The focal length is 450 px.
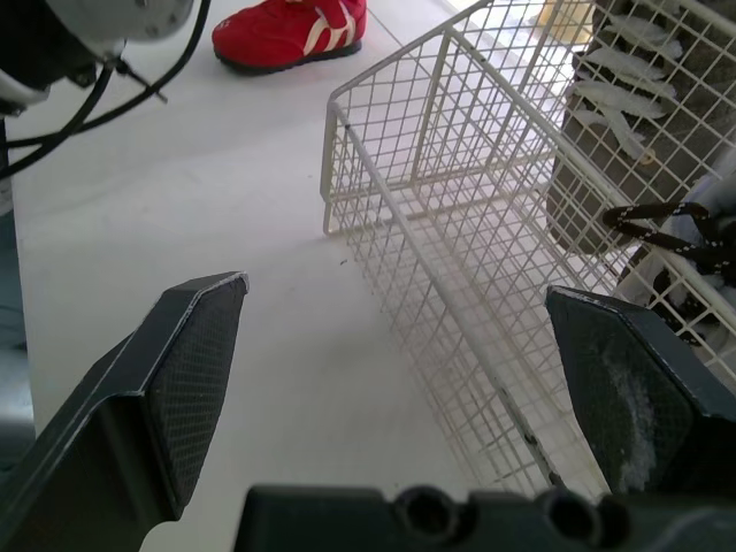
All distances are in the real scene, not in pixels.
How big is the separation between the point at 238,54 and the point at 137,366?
1.382ft

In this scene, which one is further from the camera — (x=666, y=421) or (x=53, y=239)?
(x=53, y=239)

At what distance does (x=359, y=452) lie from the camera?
23.7cm

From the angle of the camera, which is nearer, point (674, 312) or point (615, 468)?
point (615, 468)

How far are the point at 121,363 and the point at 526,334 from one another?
0.27 meters

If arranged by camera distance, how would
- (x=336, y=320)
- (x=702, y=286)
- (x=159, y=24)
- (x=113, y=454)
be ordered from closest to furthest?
1. (x=113, y=454)
2. (x=702, y=286)
3. (x=159, y=24)
4. (x=336, y=320)

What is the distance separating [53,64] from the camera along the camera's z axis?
8.26 inches

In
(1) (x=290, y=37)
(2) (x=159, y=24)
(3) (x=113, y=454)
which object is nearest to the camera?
(3) (x=113, y=454)

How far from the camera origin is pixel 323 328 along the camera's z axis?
0.28 m

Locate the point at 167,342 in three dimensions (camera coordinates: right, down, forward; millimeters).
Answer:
(-29, 11, 66)

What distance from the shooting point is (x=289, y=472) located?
8.97 inches

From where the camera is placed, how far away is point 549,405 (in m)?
0.26

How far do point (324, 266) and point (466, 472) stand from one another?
0.508 feet

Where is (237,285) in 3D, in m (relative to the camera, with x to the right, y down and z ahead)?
(-0.028, 0.003, 0.098)

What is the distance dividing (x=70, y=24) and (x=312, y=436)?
222 mm

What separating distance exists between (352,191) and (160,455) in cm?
25.5

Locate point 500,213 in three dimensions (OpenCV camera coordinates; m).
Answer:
(0.103, -0.044, 0.347)

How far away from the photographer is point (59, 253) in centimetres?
29.3

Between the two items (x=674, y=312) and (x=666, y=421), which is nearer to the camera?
(x=666, y=421)

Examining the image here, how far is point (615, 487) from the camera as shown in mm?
73

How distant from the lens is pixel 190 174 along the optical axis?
1.146ft

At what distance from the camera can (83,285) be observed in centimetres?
28.1

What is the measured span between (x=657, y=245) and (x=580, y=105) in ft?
0.50
